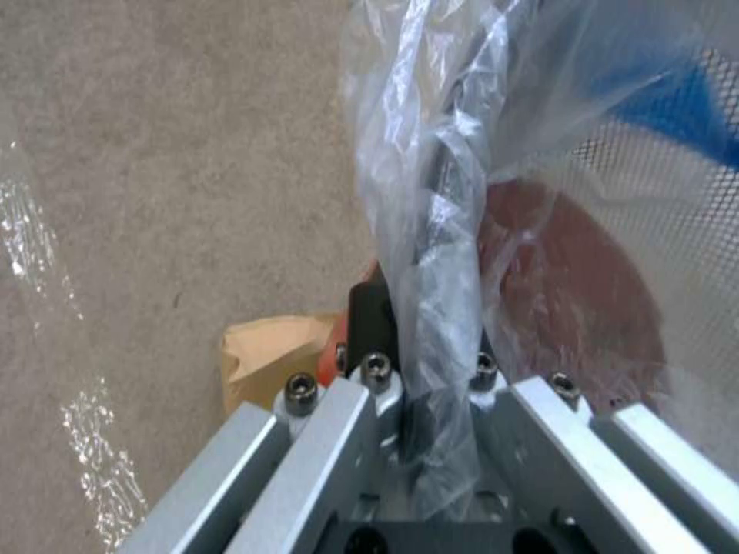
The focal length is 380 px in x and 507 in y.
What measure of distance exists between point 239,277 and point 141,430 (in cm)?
16.1

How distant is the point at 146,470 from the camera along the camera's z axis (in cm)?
37.5

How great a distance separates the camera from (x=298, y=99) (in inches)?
22.08

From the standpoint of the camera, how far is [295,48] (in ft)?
1.926

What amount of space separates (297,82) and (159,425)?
1.301 ft

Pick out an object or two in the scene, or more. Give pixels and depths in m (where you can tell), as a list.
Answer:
- red bin wall (570, 284)
- brown paper bag (265, 355): 0.369 m

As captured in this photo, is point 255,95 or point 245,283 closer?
point 245,283

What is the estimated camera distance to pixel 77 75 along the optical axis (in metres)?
0.473

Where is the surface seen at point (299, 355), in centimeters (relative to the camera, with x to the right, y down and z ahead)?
(-6.9, 6.0, 37.1)

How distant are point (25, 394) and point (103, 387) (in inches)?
2.54

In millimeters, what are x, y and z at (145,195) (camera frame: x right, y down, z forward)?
(-274, -72, 457)

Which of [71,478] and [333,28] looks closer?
[71,478]

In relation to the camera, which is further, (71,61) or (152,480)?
(71,61)

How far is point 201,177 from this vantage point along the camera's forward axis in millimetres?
485

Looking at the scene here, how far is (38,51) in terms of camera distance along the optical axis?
46.6cm

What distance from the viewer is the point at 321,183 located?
0.532 meters

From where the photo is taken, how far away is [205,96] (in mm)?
518

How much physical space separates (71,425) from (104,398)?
3.2 centimetres
